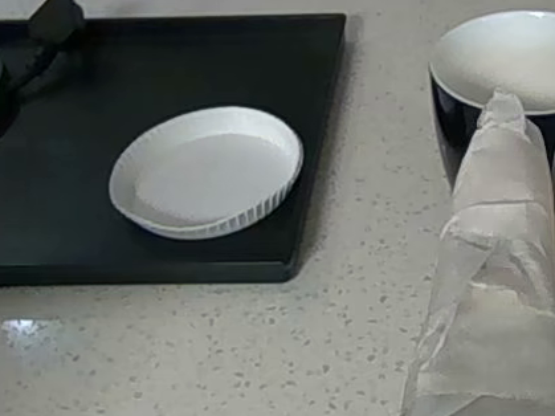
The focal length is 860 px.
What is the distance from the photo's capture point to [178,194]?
480mm

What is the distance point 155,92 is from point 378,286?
22.2cm

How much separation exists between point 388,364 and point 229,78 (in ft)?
0.818

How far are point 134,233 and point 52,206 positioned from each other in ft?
0.181

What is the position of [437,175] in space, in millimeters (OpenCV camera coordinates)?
(87, -17, 464)

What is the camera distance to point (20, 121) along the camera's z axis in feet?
1.838

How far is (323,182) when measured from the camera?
47.7 centimetres

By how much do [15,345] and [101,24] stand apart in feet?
0.885

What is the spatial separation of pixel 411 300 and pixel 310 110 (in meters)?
0.163

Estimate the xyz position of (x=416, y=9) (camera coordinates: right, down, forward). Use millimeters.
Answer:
(96, -136, 591)

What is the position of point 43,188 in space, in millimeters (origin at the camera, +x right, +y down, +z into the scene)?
(-122, -10, 508)

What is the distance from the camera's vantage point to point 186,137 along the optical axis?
507 mm

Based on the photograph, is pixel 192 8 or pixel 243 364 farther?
pixel 192 8

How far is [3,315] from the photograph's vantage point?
1.458 feet

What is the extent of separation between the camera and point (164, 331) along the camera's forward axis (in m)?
0.418

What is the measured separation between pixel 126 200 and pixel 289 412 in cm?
15.9

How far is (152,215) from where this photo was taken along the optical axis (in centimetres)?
47.1

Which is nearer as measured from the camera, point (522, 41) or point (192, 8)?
point (522, 41)

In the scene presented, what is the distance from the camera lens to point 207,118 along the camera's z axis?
1.665 feet

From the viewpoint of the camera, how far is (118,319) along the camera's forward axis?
430 millimetres
